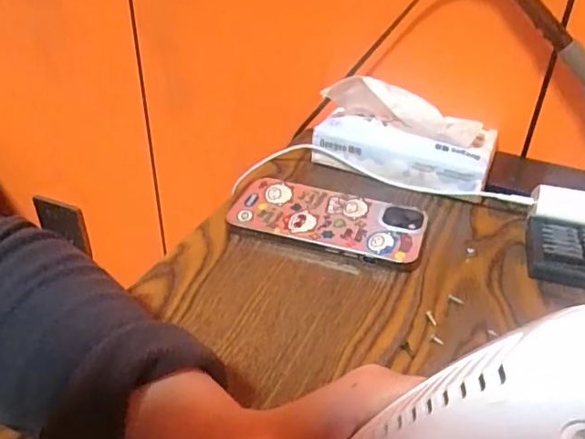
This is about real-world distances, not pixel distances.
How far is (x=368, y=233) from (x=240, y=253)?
94 mm

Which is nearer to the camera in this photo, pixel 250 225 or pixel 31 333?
pixel 31 333

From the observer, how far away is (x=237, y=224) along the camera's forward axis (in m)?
0.402

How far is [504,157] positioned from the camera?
19.23 inches

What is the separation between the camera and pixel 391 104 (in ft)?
1.400

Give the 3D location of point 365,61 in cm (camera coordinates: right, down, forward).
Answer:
(6.9, -14.8, 49.7)

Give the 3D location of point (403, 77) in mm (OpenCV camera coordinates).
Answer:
(111, -142, 526)

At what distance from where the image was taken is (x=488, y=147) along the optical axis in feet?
1.475

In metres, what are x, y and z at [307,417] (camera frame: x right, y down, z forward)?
(0.005, 0.065, 0.174)

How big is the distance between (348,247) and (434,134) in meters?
0.130

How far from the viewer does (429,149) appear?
0.437 metres

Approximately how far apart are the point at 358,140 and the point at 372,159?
2.2 centimetres

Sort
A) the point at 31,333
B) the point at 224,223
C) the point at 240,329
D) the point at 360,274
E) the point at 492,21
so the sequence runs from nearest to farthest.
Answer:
the point at 31,333 < the point at 240,329 < the point at 360,274 < the point at 224,223 < the point at 492,21

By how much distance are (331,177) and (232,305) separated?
0.184 m

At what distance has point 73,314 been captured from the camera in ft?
0.836

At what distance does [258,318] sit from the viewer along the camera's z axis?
332 mm

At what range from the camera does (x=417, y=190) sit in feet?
1.480

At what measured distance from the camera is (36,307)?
256 mm

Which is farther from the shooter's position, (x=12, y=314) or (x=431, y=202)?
(x=431, y=202)

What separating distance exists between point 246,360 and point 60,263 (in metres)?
0.112

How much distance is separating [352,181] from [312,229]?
0.099 metres

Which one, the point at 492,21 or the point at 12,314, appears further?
the point at 492,21

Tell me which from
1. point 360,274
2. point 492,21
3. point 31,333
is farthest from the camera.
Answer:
point 492,21
